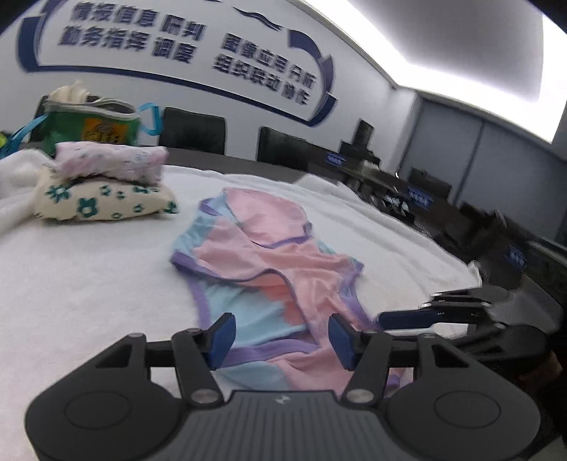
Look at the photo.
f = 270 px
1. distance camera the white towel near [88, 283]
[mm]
187 millimeters
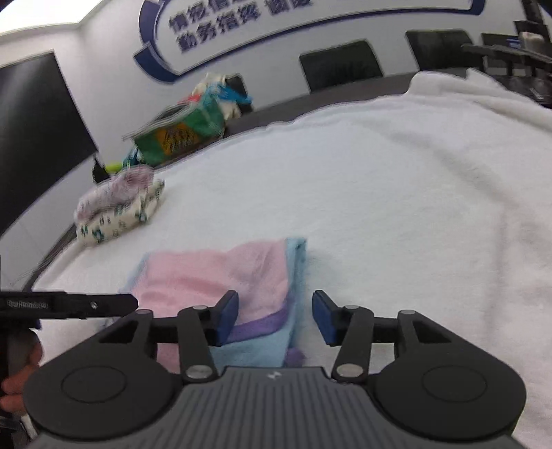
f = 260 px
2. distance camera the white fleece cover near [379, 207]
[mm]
222 millimeters
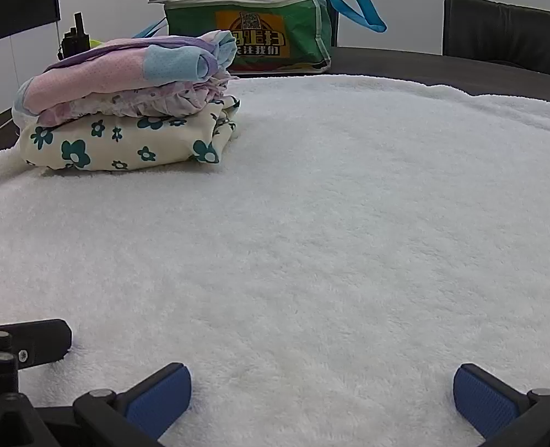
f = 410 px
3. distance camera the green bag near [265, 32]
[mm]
605 millimeters
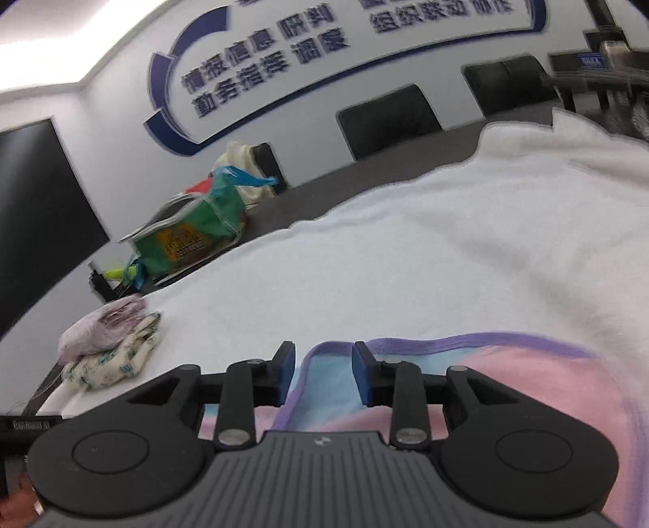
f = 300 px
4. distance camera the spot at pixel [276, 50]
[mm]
1740 millimeters
